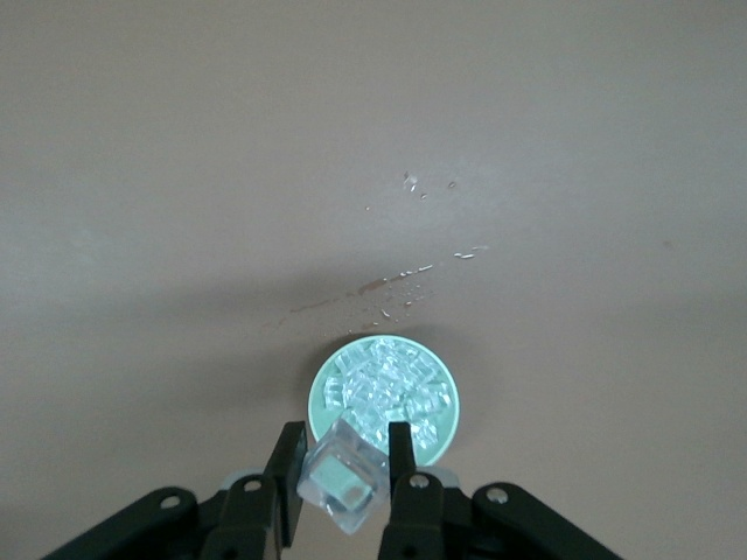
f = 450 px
> Along the camera axes (x right, y down, z forward), how far is the ice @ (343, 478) from the camera in each direction? Give signed values in millimeters.
(-11, 64, 146)
